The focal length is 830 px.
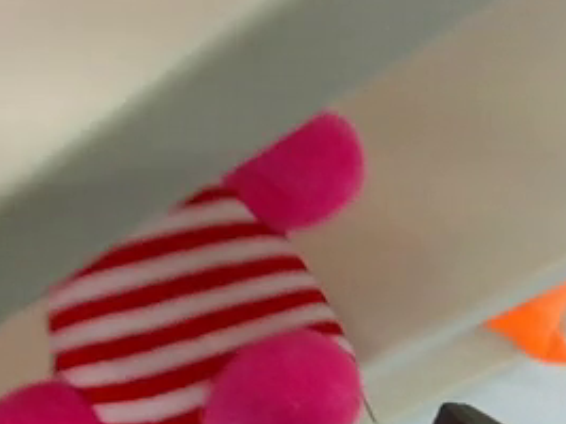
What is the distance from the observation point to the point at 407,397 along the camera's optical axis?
1.581 feet

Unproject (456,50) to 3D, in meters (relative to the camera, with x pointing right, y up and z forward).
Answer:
(0.054, 0.050, 0.276)

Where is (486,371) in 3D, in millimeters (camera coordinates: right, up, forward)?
(113, -90, 472)

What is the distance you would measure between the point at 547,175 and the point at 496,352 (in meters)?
0.234

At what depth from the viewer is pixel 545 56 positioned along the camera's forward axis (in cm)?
26.8

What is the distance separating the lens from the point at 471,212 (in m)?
0.263

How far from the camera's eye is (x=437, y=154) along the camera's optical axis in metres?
0.269

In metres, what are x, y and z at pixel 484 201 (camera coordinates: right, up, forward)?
(0.061, 0.002, 0.263)

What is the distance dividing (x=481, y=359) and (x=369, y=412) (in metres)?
0.072

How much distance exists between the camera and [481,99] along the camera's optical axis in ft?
0.887

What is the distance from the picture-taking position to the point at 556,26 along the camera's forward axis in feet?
0.884

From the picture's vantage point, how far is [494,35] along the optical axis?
0.274 metres

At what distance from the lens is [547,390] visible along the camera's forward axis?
45.9 cm

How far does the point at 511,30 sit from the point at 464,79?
0.020 m

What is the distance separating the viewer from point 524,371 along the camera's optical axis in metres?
0.466
